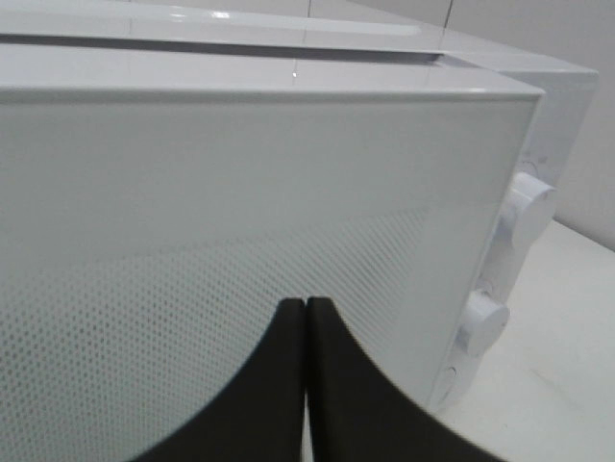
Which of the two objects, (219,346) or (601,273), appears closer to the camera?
(219,346)

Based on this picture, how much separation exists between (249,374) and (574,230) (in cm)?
64.2

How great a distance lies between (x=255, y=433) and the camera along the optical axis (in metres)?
0.06

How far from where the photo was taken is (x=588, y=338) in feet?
1.41

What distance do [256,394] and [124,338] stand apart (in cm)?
7.0

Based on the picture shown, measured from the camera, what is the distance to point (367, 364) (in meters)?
0.09

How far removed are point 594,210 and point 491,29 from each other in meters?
0.28

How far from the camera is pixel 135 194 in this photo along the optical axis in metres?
0.12

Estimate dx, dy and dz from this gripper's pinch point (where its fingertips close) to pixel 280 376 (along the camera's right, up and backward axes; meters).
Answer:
(-0.004, 0.003, 0.040)

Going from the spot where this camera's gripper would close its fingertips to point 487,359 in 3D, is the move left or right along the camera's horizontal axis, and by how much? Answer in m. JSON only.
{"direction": "right", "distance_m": 0.150}

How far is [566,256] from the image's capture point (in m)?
0.55

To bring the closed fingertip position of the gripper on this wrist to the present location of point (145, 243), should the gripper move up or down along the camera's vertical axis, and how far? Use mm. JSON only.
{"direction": "up", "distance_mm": 23}

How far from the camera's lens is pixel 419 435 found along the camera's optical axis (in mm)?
64

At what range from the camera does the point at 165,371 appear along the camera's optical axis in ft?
0.47

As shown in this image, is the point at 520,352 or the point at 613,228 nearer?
the point at 520,352

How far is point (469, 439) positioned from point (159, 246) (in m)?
0.29

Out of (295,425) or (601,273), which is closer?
(295,425)

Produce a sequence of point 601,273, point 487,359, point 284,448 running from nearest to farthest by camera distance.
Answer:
1. point 284,448
2. point 487,359
3. point 601,273

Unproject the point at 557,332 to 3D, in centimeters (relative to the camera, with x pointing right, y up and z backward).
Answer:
(22.8, -11.1, -43.2)

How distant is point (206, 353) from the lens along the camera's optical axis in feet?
0.49

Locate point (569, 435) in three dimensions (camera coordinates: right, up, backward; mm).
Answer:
(187, -159, -338)

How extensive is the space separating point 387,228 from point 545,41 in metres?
0.56

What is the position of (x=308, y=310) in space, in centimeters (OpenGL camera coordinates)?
(0.1, -2.3, -11.0)

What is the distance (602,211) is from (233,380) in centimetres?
62.6

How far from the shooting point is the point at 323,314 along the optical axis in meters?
0.11

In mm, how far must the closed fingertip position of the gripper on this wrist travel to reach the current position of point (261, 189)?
41

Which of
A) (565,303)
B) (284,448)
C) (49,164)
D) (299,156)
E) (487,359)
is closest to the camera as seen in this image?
(284,448)
